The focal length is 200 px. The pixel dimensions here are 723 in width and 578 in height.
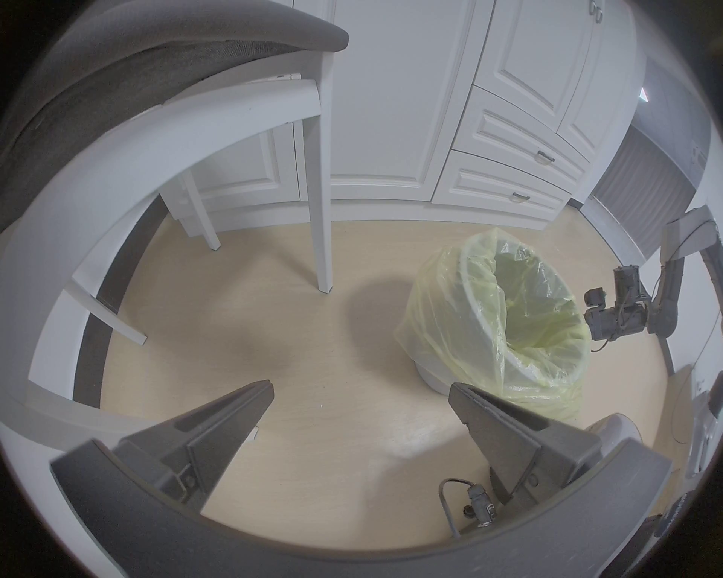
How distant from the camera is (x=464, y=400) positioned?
74 mm

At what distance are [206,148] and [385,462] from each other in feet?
1.448

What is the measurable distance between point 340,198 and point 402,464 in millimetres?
635

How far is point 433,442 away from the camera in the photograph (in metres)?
0.289

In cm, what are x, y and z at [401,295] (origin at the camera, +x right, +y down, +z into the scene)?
(9.9, 1.3, 46.9)

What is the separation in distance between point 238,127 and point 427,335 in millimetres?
252

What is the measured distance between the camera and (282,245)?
20.46 inches

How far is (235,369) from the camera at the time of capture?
1.074 ft

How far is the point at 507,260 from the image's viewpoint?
0.267 m

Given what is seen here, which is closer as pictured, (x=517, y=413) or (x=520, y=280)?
(x=517, y=413)

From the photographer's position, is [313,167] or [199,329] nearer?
[313,167]

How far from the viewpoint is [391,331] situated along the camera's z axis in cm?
41.3

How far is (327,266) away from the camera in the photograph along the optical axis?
38.0 cm

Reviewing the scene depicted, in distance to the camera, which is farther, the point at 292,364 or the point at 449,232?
the point at 449,232

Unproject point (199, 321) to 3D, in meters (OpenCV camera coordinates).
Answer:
(-0.376, 0.072, 0.367)

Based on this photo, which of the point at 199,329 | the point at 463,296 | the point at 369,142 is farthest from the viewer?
the point at 369,142

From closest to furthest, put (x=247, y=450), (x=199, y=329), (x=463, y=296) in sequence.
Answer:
(x=463, y=296)
(x=247, y=450)
(x=199, y=329)

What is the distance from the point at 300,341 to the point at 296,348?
1.6cm

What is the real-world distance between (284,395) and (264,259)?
34.4 centimetres

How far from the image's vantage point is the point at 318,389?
0.331 metres

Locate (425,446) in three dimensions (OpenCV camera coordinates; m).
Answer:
(0.117, 0.285, 0.285)

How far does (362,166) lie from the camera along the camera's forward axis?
0.450 m

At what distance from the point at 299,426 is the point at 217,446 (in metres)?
0.310
